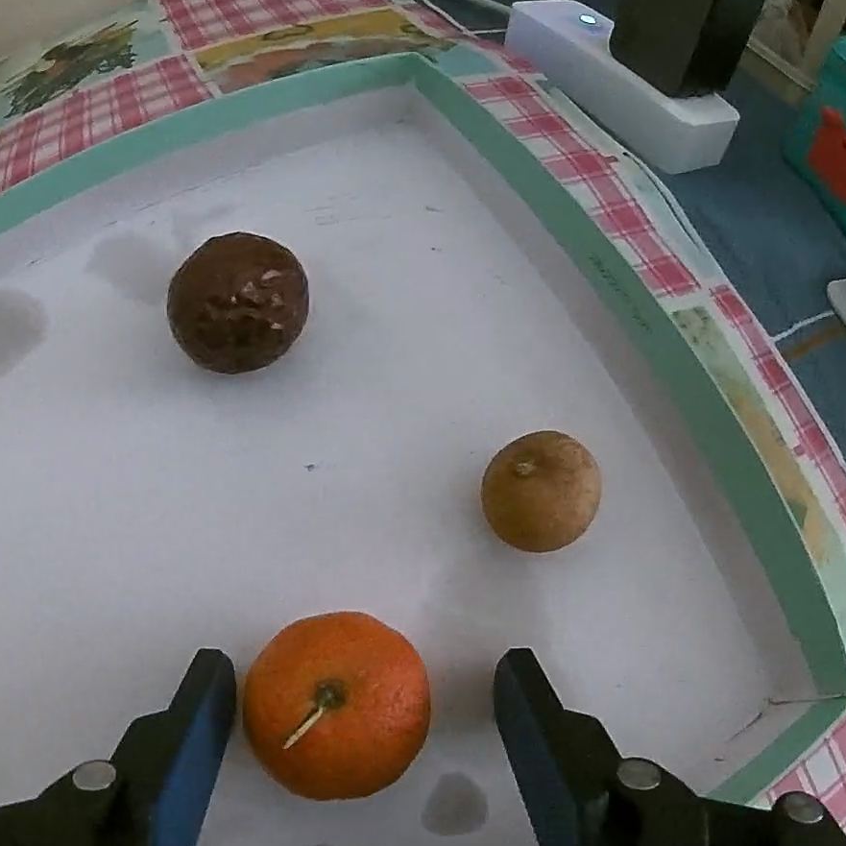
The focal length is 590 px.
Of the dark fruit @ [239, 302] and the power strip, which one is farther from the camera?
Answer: The power strip
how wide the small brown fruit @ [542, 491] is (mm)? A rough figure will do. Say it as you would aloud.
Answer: Twenty-seven millimetres
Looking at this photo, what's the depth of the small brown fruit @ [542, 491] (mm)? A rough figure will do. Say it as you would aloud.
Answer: One hundred fifteen millimetres
